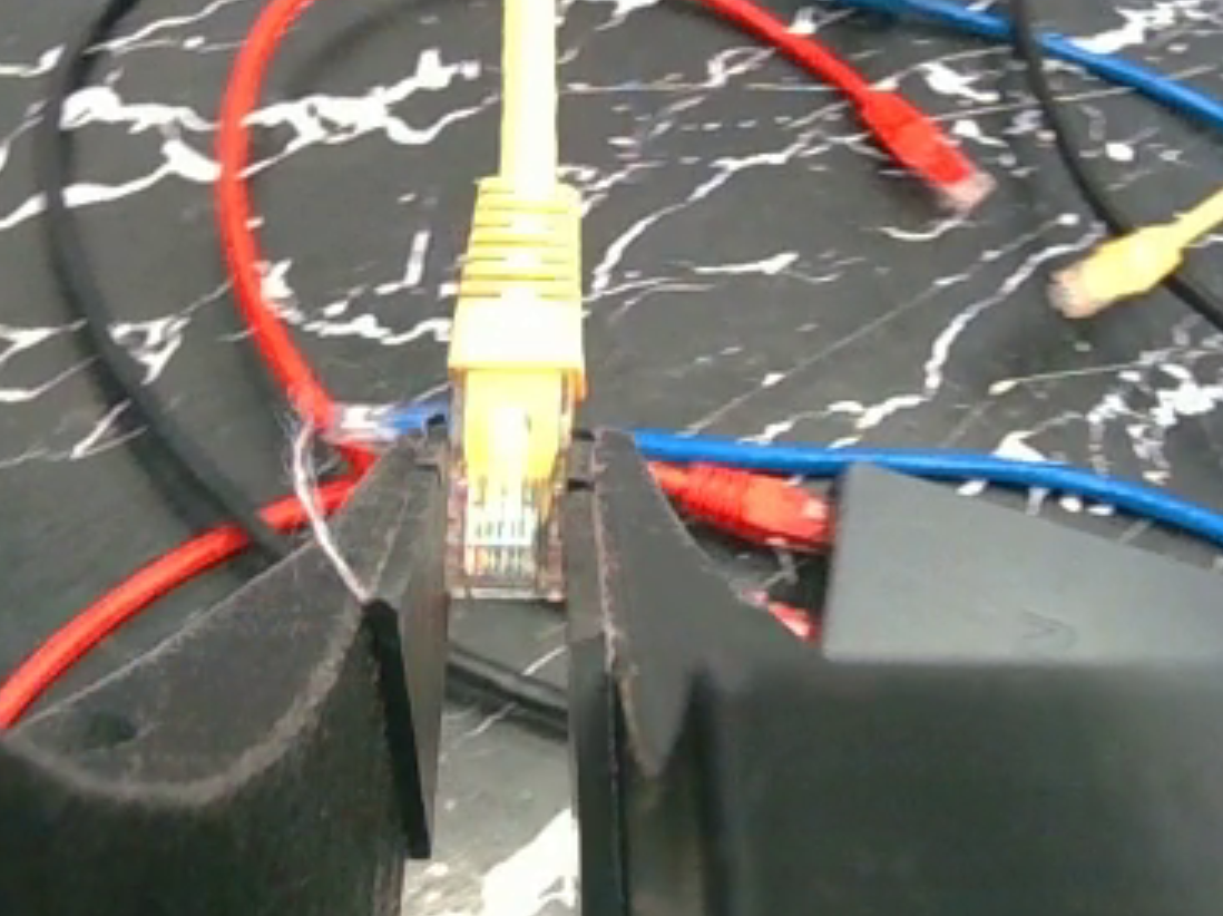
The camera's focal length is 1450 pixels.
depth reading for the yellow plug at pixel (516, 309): 14.2cm
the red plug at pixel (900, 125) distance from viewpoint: 40.8cm
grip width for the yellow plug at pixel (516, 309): 1.2cm
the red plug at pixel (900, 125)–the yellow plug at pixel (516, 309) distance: 28.7cm
